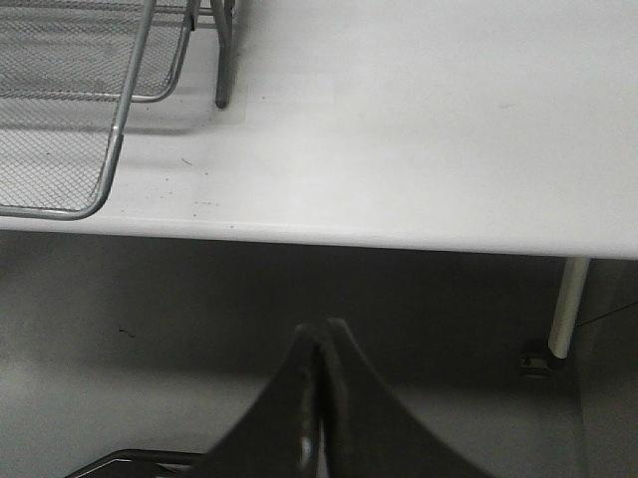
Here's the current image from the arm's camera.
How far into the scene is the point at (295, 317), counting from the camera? 42.3 inches
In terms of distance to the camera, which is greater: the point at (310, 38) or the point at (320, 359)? the point at (310, 38)
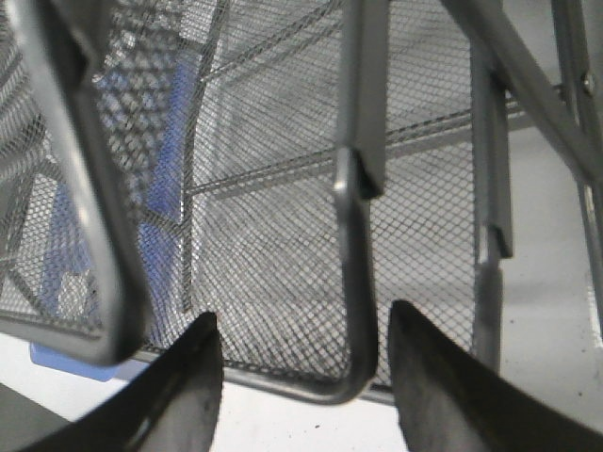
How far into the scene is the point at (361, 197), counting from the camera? 3.4 inches
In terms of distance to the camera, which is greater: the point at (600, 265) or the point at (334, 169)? the point at (600, 265)
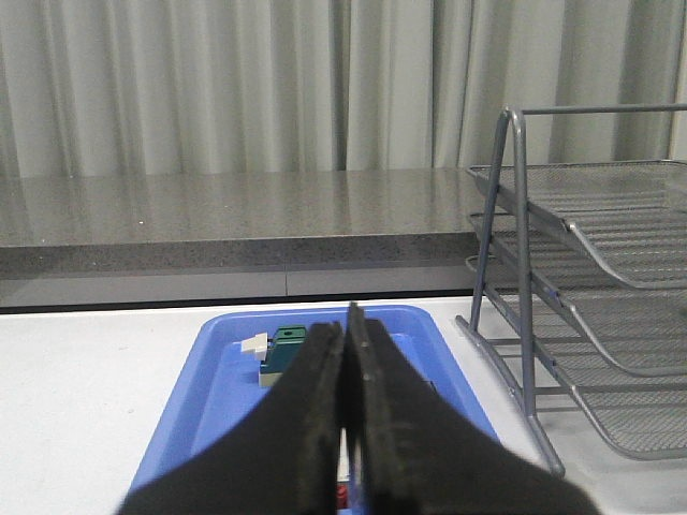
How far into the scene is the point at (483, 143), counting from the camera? 52.5 inches
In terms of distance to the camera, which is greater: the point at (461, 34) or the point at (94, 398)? the point at (461, 34)
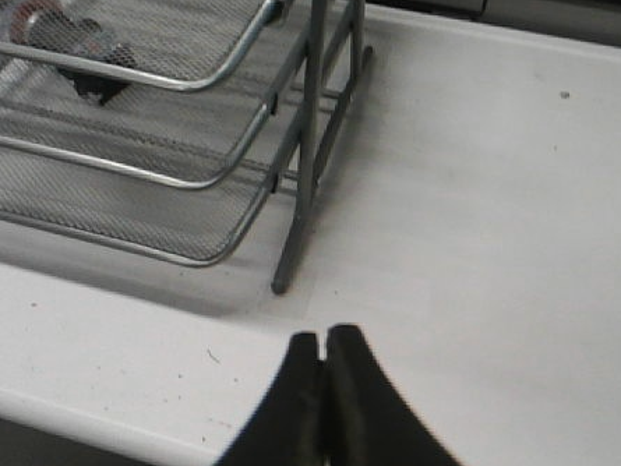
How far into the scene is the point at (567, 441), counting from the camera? 15.0 inches
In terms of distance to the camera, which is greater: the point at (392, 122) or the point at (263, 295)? the point at (392, 122)
